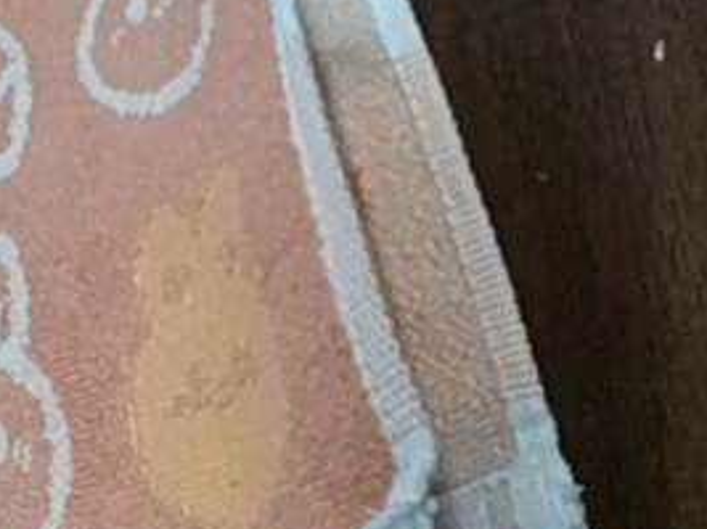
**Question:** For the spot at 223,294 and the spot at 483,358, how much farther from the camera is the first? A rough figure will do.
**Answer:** 0.02m

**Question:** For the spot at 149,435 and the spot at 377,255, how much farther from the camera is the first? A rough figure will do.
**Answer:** 0.02m

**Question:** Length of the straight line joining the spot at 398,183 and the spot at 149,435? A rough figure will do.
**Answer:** 0.07m

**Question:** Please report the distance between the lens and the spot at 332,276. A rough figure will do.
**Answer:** 0.14m

